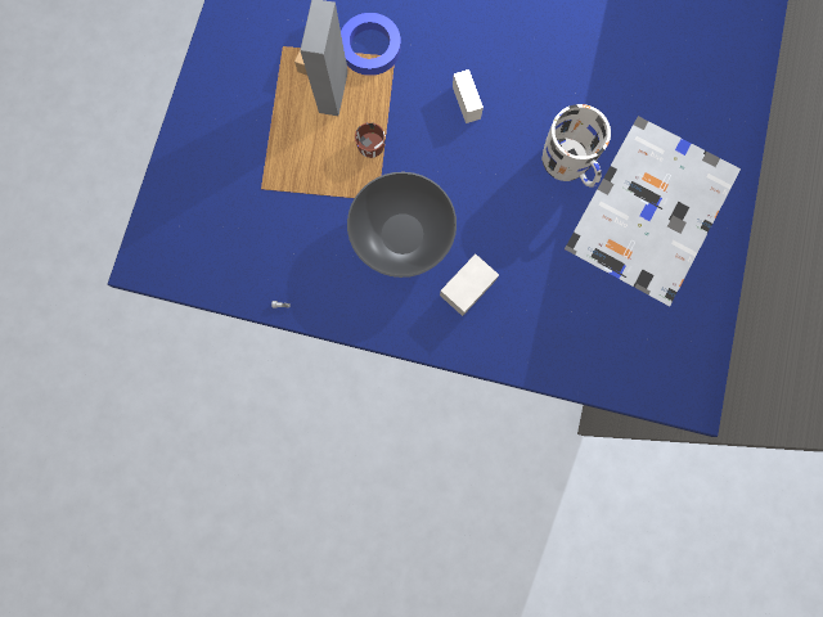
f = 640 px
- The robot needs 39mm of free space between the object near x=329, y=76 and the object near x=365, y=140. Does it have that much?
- Yep
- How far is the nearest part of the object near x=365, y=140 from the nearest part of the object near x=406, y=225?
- 64mm
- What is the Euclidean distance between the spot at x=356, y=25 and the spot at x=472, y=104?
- 274mm
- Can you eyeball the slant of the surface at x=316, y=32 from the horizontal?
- 0°
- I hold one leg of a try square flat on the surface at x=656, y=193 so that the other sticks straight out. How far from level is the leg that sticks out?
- 90°
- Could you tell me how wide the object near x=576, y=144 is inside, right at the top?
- 89mm
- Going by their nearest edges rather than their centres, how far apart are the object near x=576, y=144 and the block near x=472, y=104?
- 127mm
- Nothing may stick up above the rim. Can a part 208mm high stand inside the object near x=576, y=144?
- Nope
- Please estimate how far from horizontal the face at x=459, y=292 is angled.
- 0°
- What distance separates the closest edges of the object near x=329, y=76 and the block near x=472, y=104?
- 199mm
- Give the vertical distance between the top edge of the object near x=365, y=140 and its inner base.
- 33mm
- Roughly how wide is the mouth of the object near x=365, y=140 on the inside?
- 51mm
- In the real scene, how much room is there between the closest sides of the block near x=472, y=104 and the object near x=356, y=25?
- 116mm
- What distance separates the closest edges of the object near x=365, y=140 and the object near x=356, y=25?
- 114mm
